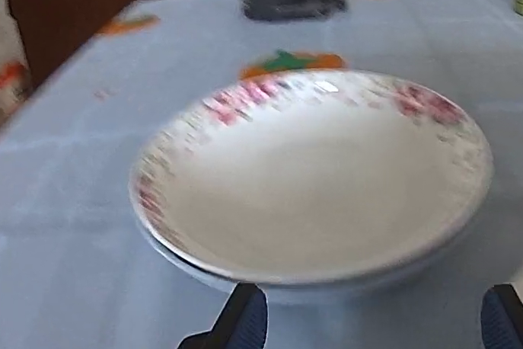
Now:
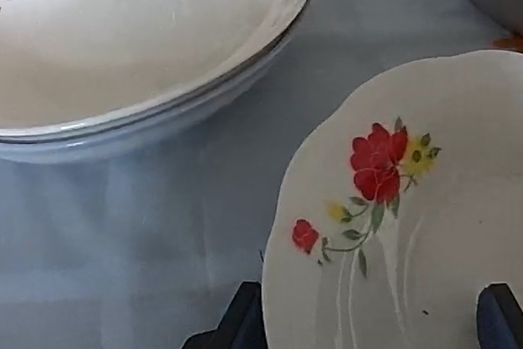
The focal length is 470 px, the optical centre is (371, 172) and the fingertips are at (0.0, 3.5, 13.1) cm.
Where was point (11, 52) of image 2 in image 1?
[212, 195]
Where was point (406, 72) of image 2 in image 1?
out of view
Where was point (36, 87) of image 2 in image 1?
[244, 230]
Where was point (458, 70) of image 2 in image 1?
out of view
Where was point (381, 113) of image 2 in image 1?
out of view
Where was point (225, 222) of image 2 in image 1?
out of view
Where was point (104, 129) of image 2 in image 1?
[329, 282]
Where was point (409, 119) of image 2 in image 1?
out of view
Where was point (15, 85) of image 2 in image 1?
[223, 226]
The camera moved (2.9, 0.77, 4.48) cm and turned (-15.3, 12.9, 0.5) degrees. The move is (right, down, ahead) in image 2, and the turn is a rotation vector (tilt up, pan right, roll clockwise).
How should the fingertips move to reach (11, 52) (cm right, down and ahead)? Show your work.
Same point in image 1: (212, 195)
Lens distortion: too large to triangulate
Depth: about 16.5 cm
Right of the camera: about -16.7 cm
Down from the camera: about -5.5 cm
From the fingertips = (right, down, depth) - fingertips = (-16.7, -5.5, 16.5) - (0.0, 3.5, 13.1) = (-16.7, -9.0, 3.4) cm
If I closed now, would that point be between the fingertips? no
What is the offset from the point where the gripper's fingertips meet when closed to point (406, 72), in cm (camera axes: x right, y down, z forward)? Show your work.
Same point in image 1: out of view, so can't triangulate
Depth: about 15.3 cm
Right of the camera = (x - centre x) * depth / focal length = (406 - 371) * 15.3 / 470 = 1.1 cm
Down from the camera = (y - centre y) * depth / focal length = (72 - 172) * 15.3 / 470 = -3.3 cm
From the fingertips = (right, down, depth) - fingertips = (1.1, -3.3, 15.3) - (0.0, 3.5, 13.1) = (1.1, -6.8, 2.2) cm
If I closed now, would that point be between the fingertips? no
